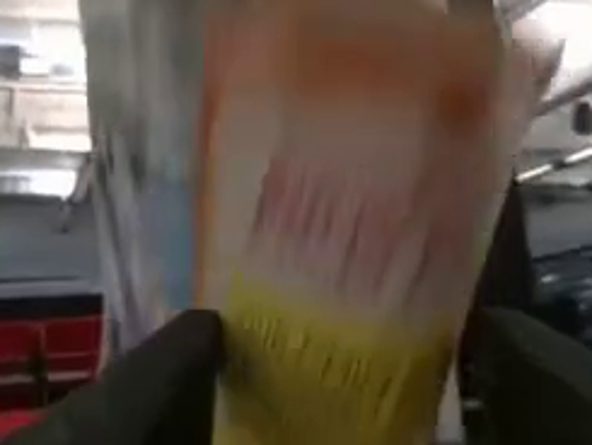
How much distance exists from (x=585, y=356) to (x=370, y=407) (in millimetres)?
28

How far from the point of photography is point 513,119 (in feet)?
0.308

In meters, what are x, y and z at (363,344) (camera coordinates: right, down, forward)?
(0.009, 0.016, 0.100)

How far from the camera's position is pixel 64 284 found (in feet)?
14.717

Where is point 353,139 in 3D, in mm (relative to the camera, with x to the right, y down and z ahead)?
(7, -10, 96)

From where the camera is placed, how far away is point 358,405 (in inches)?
4.01

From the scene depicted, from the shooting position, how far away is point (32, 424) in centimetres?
7.0

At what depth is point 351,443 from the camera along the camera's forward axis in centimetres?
10.3

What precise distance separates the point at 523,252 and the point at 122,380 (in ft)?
2.199

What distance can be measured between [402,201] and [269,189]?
1.7cm

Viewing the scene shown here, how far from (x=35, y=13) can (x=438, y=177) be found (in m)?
3.920

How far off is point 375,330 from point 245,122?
0.104 ft

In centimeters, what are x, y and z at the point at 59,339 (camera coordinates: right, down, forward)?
(-123.7, 61.0, 407.4)

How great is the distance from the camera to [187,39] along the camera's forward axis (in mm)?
110

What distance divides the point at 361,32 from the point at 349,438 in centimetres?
5.2

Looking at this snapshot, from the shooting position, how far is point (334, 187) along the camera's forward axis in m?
0.098

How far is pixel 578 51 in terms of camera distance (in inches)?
161.91

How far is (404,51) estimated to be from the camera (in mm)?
93
